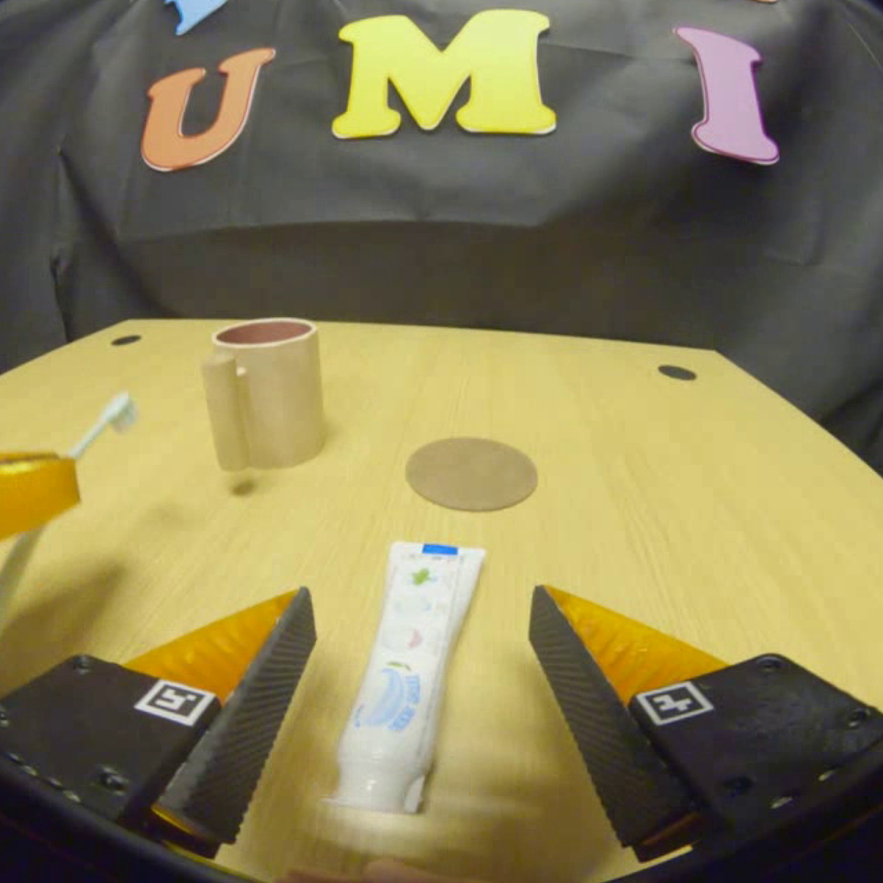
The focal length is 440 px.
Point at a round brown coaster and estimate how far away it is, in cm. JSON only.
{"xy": [472, 475], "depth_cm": 30.2}
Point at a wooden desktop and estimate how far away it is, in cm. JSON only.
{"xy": [715, 538], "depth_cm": 22.6}
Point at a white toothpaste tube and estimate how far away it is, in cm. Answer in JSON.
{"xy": [406, 669], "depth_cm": 13.8}
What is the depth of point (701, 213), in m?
0.520
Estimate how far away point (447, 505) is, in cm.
27.0
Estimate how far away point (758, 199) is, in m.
0.473
